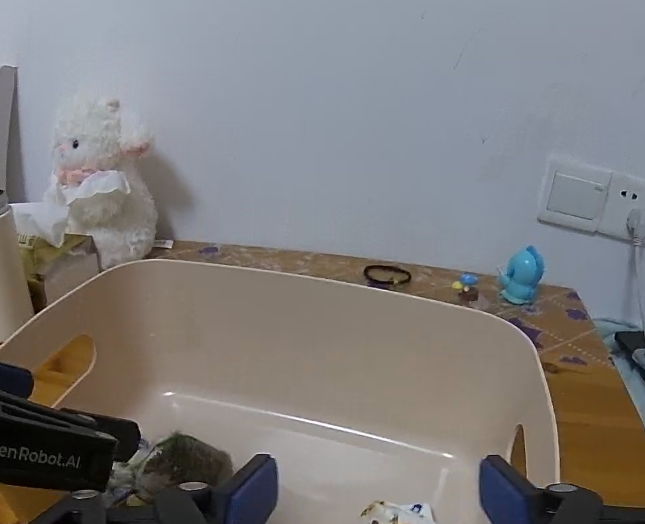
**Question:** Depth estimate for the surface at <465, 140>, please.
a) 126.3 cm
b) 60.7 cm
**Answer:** b

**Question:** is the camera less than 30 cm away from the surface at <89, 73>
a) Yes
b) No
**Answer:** b

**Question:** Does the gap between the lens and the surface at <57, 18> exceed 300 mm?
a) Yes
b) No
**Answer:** a

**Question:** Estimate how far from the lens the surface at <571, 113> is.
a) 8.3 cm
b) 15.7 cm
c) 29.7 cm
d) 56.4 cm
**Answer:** d

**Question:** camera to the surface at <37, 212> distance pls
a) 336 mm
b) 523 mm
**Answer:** b

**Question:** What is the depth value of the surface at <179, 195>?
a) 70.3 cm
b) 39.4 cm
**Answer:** a

